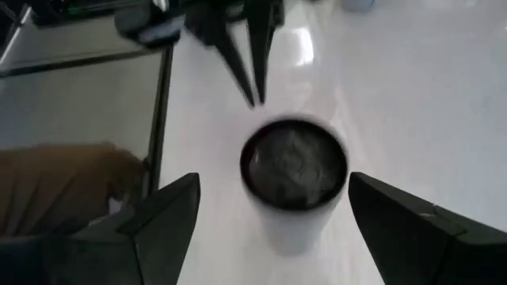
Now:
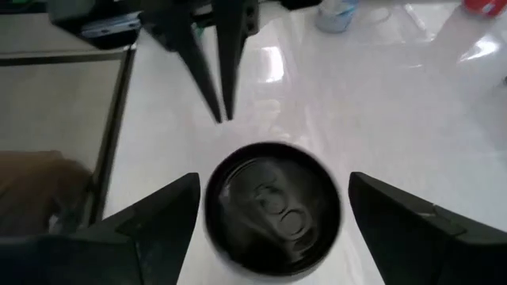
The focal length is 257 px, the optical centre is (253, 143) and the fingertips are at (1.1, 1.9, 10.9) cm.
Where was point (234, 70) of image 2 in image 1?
[265, 63]
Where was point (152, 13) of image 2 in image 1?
[196, 20]
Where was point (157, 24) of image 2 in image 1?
[199, 26]
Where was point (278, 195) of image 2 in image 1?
[298, 157]
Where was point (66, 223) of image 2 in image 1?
[131, 197]
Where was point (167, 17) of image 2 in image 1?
[207, 19]
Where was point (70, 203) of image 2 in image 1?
[130, 181]
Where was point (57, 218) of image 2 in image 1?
[114, 199]
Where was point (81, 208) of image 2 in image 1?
[141, 184]
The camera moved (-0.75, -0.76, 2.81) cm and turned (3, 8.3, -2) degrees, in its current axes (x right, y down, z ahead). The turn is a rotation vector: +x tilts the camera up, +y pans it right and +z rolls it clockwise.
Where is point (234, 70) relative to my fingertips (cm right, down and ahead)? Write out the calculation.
Match in image 1: (265, 63)
Lens distortion: small
Corrected for the turn = (265, 63) rotated by (-3, -8.3, 2) degrees = (230, 77)
Parallax in y = 77 - 70 = 7 px, too small to triangulate
Estimated depth: about 16.1 cm
Right of the camera = (x - centre x) * depth / focal length = (234 - 253) * 16.1 / 257 = -1.2 cm
Down from the camera = (y - centre y) * depth / focal length = (70 - 143) * 16.1 / 257 = -4.6 cm
From the fingertips = (right, down, depth) - fingertips = (-1.2, -4.6, 16.1) - (1.1, 1.9, 10.9) = (-2.3, -6.5, 5.2) cm
Between the fingers? no
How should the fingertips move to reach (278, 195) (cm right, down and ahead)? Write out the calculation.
Match in image 1: (298, 157)
Lens distortion: small
Corrected for the turn = (298, 157) rotated by (-3, -8.3, 2) degrees = (260, 171)
Parallax in y = 171 - 195 = -24 px
Pixels from centre = 171 - 143 = 28 px
Depth = (focal length * move down - pixels from centre * move ahead) / parallax = (257 * (-0.76) - 28 * 2.81) / (-24) = (-195.32 - 78.68) / (-24) = -274 / (-24) = 11.4 cm
Right of the camera = (x - centre x) * depth / focal length = (278 - 253) * 11.4 / 257 = 1.1 cm
Down from the camera = (y - centre y) * depth / focal length = (195 - 143) * 11.4 / 257 = 2.3 cm
From the fingertips = (right, down, depth) - fingertips = (1.1, 2.3, 11.4) - (1.1, 1.9, 10.9) = (0.0, 0.4, 0.5) cm
Between the fingers? yes
